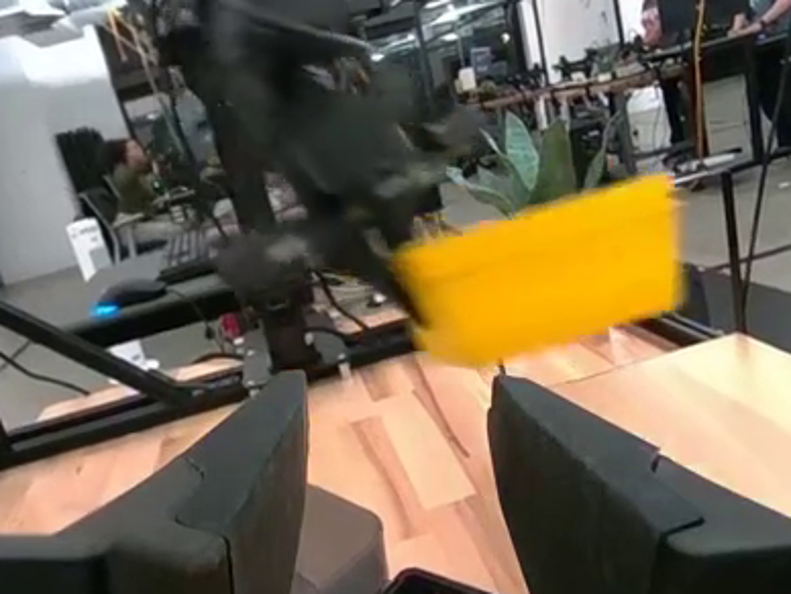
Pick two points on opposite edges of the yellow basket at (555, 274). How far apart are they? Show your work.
Real size ~ 14.4 cm
Edges: (421, 312), (678, 238)
Apparent size = sqrt((678 - 421)**2 + (312 - 238)**2) = 267 px
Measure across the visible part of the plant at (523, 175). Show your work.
Real size ~ 10.8 cm
Edges: (499, 208), (563, 123)
Apparent size = sqrt((563 - 499)**2 + (208 - 123)**2) = 106 px
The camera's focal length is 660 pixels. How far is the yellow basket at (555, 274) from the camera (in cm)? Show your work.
Distance = focal length * real size / apparent size = 660 * 14.4 / 267 = 35.6 cm
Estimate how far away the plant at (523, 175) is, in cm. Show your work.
Distance = focal length * real size / apparent size = 660 * 10.8 / 106 = 67.2 cm
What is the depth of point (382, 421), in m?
0.638
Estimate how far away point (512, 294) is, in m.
0.358
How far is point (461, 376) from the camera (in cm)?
69.0
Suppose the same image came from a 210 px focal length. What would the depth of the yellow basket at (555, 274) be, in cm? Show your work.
Distance = focal length * real size / apparent size = 210 * 14.4 / 267 = 11.3 cm
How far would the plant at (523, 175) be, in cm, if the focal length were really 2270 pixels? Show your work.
Distance = focal length * real size / apparent size = 2270 * 10.8 / 106 = 231.3 cm
